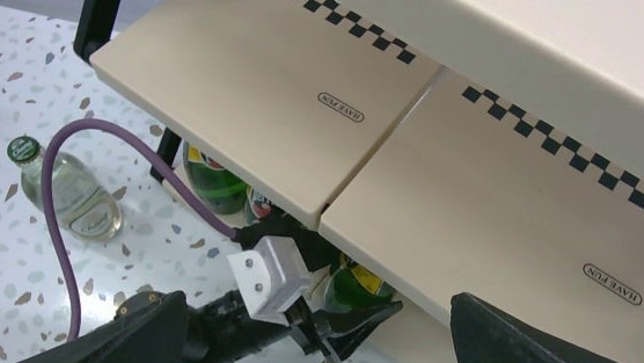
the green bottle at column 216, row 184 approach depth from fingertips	0.274m.
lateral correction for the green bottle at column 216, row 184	Left.
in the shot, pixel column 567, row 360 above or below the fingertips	Below.
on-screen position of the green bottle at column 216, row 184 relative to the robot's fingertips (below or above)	Above.
